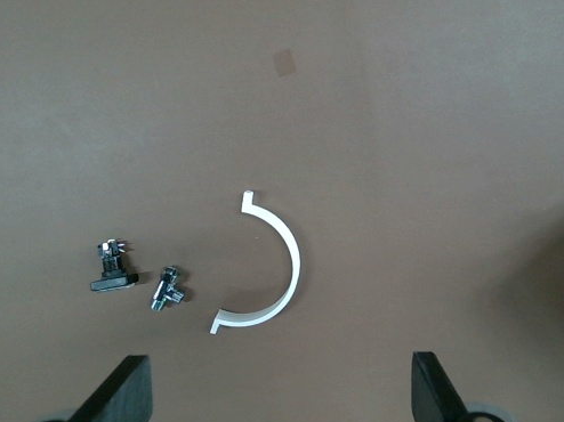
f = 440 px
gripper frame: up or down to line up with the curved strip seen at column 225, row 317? To aim directly at the curved strip seen at column 225, row 317, the end effector must shift, in its own frame, down.
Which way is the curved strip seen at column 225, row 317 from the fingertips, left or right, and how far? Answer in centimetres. For the curved strip seen at column 225, row 317: 10.5 cm to the left.
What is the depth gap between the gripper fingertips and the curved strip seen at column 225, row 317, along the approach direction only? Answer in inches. Around 16.2 in forward.
